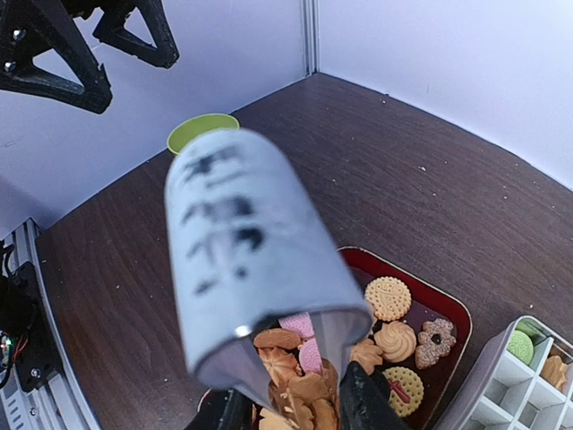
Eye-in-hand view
Operator: Is it wrong to say the nut-flecked cookie at <387, 295> isn't to the right of the green cookie at <520, 347>?
Robot: No
Operator: If I nudge the nut-flecked cookie at <387, 295> closer to the green cookie at <520, 347>, which way does it travel in the photo, right or left?
Robot: Right
